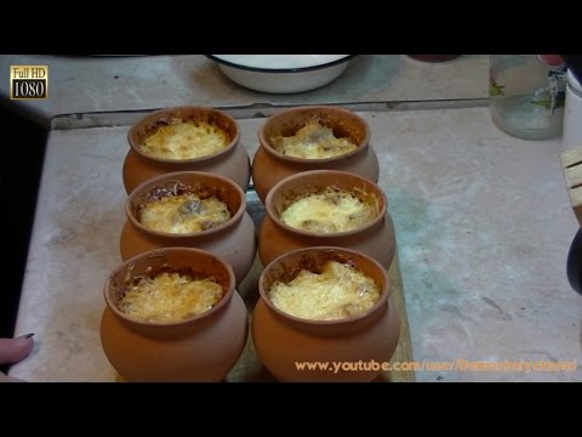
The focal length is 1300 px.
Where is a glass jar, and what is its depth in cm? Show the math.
Pixel: (528, 95)
Edge pixels: (517, 55), (540, 138)
Span in the image = √((540 - 517)² + (138 - 55)²) = 86 px
Real span ≈ 10.1 cm
Depth = focal length × real span / span in the image = 1300 × 10.1 / 86 = 152.7 cm
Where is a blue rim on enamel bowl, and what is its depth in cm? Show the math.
Pixel: (280, 69)
Edge pixels: (204, 55), (355, 56)
Span in the image = √((355 - 204)² + (56 - 55)²) = 151 px
Real span ≈ 18.0 cm
Depth = focal length × real span / span in the image = 1300 × 18.0 / 151 = 155.0 cm
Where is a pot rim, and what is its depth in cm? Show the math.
Pixel: (178, 323)
Edge pixels: (103, 294), (234, 283)
Span in the image = √((234 - 103)² + (294 - 283)²) = 131 px
Real span ≈ 11.3 cm
Depth = focal length × real span / span in the image = 1300 × 11.3 / 131 = 112.1 cm
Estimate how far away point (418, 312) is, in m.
1.277
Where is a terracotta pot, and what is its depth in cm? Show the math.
Pixel: (323, 334)
Edge pixels: (252, 316), (399, 334)
Span in the image = √((399 - 252)² + (334 - 316)²) = 148 px
Real span ≈ 12.6 cm
Depth = focal length × real span / span in the image = 1300 × 12.6 / 148 = 110.7 cm
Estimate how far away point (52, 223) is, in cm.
140.0
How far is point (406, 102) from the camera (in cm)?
157.3
